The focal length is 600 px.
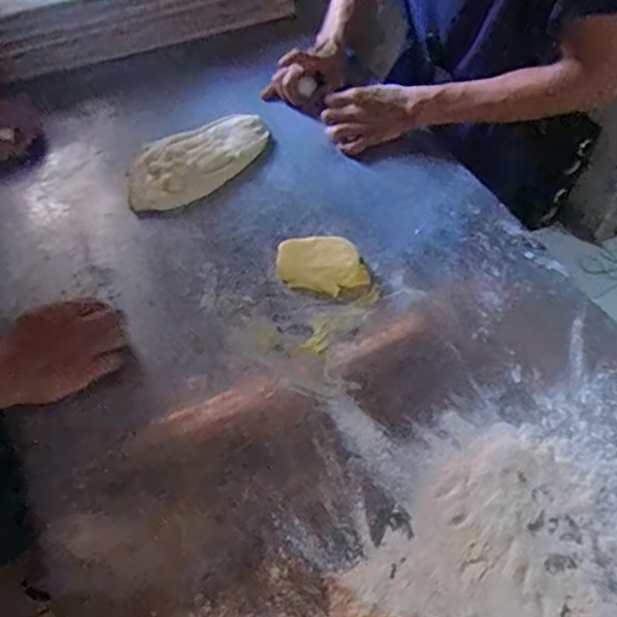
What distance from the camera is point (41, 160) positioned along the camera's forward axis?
82.6 centimetres

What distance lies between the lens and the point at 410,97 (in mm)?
810

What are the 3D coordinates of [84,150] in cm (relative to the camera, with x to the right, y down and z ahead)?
(-31.5, -22.2, 84.3)

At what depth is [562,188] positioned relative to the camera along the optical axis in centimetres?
187.1

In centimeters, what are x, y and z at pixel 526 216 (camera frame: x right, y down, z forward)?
(70.0, -29.5, 192.6)

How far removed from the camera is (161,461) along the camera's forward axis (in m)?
0.569

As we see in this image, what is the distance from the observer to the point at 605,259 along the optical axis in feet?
6.320

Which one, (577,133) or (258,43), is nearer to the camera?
(258,43)

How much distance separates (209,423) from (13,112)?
65.2 centimetres

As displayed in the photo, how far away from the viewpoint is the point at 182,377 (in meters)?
0.621

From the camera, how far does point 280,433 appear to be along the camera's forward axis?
0.593 meters

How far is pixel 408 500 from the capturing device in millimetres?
558

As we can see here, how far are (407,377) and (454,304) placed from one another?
113 mm

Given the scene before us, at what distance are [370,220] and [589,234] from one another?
4.823 feet

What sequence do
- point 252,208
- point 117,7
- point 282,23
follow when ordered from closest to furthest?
1. point 252,208
2. point 117,7
3. point 282,23

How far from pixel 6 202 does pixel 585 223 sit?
174.6cm

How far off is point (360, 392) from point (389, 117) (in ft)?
1.335

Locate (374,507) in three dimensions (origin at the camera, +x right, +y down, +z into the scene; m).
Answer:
(0.061, 0.184, 0.555)

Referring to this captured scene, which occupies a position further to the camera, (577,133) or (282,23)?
(577,133)

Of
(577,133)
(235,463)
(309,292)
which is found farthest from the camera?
(577,133)

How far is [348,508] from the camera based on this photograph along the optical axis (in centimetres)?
55.4

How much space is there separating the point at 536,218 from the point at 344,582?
1.652 m

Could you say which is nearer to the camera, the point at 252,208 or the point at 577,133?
the point at 252,208
